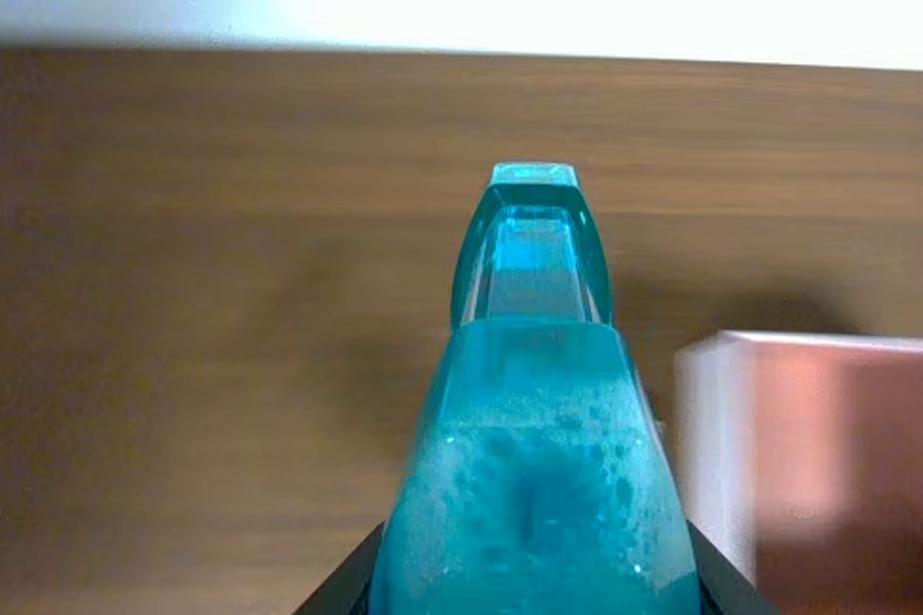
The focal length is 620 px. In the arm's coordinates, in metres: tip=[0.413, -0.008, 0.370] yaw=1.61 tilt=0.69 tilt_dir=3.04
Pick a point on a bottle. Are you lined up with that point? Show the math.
Bottle: pixel (534, 576)
Going straight down, the gripper lands at: (534, 552)
Offset right in the image ~ -0.003 m
Offset up in the image ~ 0.001 m
Image right, in the arm's axes = (cos(yaw), sin(yaw)) = (cos(1.61), sin(1.61)) = (-0.039, 0.999)
Image up, in the arm's axes = (-sin(yaw), cos(yaw)) = (-0.999, -0.039)
Move = offset right * image right + offset up * image up = -0.003 * (-0.039, 0.999) + 0.001 * (-0.999, -0.039) = (-0.001, -0.003) m
New position = tip + move = (0.413, -0.008) + (-0.001, -0.003) = (0.412, -0.011) m
Distance to move = sqrt((-0.001)**2 + (-0.003)**2) = 0.003 m
Lined up (within 0.02 m)? 0.003 < 0.02, so yes
